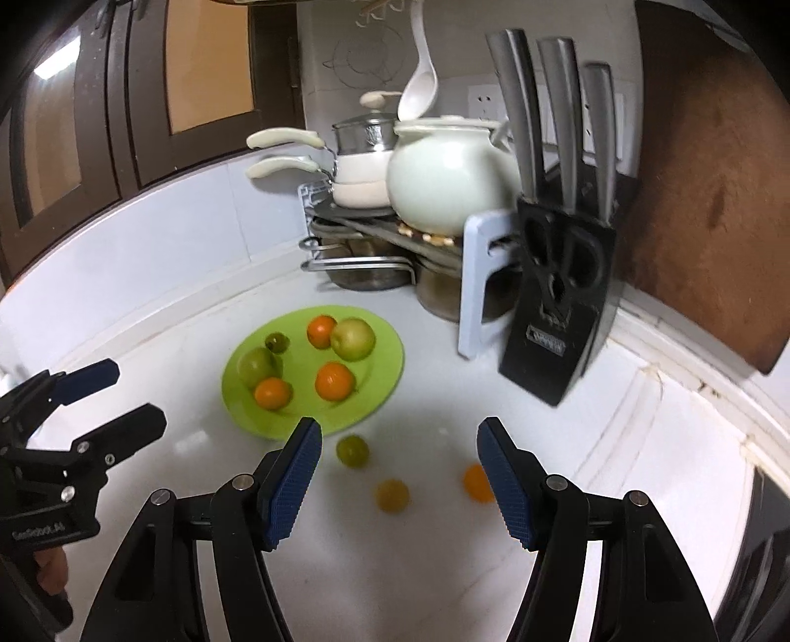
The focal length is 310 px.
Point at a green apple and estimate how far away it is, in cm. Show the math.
Pixel: (352, 340)
Endpoints: (337, 324), (368, 355)
Size in pixels = √((368 - 337)² + (355 - 324)²) = 44 px
Real size ≈ 5.0 cm
Depth = focal length · real size / size in pixels = 310 · 5.0 / 44 = 35.2 cm
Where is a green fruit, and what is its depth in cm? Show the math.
Pixel: (352, 451)
Endpoints: (335, 451), (369, 451)
Size in pixels = 369 - 335 = 34 px
Real size ≈ 2.9 cm
Depth = focal length · real size / size in pixels = 310 · 2.9 / 34 = 26.4 cm
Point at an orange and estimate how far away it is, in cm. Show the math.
Pixel: (335, 382)
Endpoints: (320, 396), (348, 368)
Size in pixels = √((348 - 320)² + (396 - 368)²) = 40 px
Real size ≈ 4.0 cm
Depth = focal length · real size / size in pixels = 310 · 4.0 / 40 = 31.0 cm
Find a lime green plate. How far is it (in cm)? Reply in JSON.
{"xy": [376, 373], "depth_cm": 32.8}
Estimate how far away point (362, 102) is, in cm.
36.3
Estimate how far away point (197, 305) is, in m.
0.479
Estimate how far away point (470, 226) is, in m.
0.246
